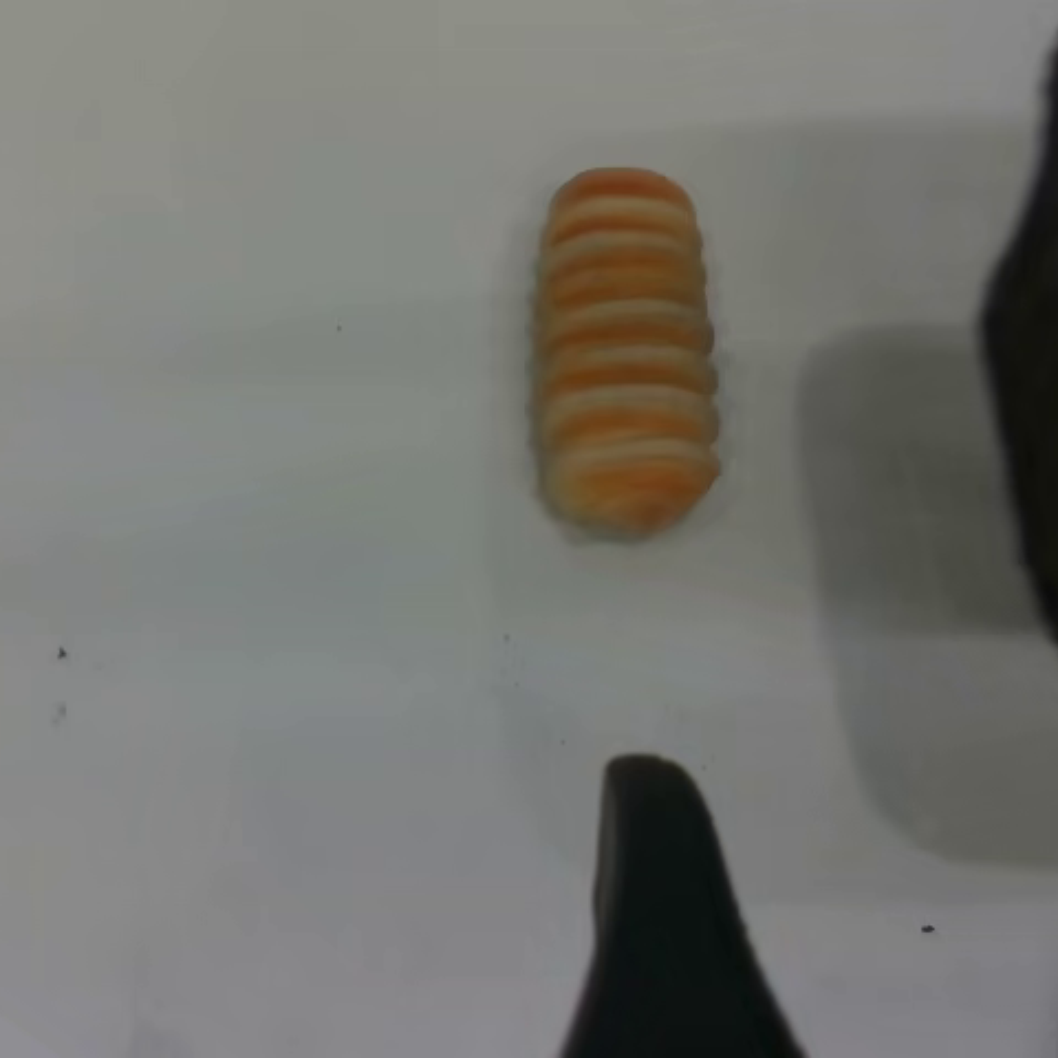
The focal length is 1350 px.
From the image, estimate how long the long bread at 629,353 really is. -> 0.145 m.
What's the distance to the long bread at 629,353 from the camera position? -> 0.479 m.
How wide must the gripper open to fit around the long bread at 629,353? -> 0.066 m.
